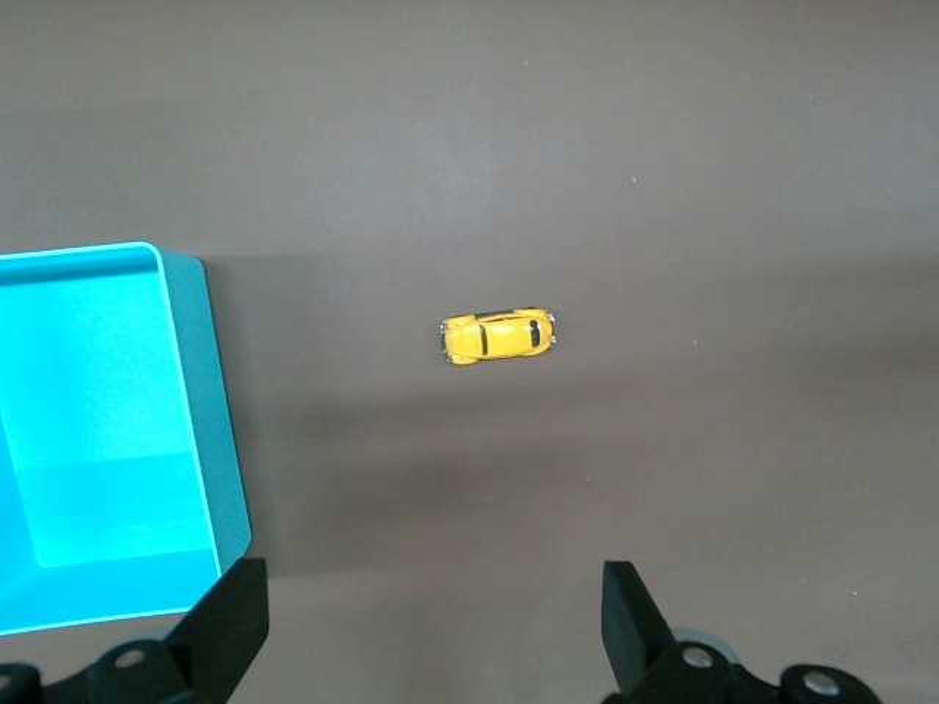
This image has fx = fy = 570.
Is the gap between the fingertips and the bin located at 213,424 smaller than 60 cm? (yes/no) Yes
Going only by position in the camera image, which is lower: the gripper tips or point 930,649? Point 930,649
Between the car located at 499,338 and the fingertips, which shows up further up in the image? The car located at 499,338
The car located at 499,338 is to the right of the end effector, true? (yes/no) Yes
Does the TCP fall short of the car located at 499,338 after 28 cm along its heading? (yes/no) Yes
